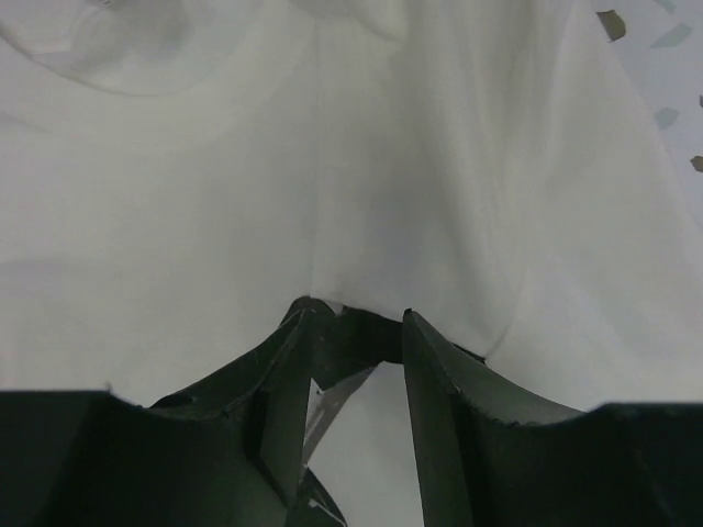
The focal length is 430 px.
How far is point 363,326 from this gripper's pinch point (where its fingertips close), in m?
0.04

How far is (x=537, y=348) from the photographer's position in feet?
0.58

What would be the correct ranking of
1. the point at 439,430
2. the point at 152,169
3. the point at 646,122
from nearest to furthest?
the point at 439,430 → the point at 646,122 → the point at 152,169

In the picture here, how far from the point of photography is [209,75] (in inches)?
7.56

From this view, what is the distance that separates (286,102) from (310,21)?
36 millimetres

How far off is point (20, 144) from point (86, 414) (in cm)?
23.8

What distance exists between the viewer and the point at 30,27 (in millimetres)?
203

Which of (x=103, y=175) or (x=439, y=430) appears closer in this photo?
(x=439, y=430)

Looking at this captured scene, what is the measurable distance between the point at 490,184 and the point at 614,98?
58 mm

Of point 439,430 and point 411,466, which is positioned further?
point 411,466

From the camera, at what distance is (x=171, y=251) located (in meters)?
0.20

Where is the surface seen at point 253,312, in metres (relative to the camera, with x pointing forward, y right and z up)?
(0.195, -0.048, -0.019)

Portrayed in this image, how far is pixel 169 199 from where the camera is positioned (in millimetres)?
198

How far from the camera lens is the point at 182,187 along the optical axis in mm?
197

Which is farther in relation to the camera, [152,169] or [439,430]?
[152,169]

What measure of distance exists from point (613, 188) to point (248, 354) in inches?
6.03

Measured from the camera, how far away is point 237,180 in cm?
19.3

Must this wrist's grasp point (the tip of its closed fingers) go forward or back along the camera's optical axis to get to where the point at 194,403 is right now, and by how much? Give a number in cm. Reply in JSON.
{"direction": "back", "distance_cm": 7.7}

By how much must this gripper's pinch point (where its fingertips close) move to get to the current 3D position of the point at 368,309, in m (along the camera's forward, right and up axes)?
(0.038, 0.005, 0.001)

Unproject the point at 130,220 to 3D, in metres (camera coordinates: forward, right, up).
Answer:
(0.201, -0.108, 0.024)

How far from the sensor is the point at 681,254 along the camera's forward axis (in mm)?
168

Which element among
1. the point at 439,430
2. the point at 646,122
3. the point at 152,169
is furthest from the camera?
the point at 152,169

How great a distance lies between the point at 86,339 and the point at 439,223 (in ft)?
0.58

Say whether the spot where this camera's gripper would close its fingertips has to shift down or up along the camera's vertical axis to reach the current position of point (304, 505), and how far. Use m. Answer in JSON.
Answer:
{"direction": "down", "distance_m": 0.088}

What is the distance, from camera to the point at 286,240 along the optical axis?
191mm

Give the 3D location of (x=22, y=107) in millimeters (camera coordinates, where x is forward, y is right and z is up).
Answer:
(206, -163, 79)

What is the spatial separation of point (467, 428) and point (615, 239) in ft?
0.47
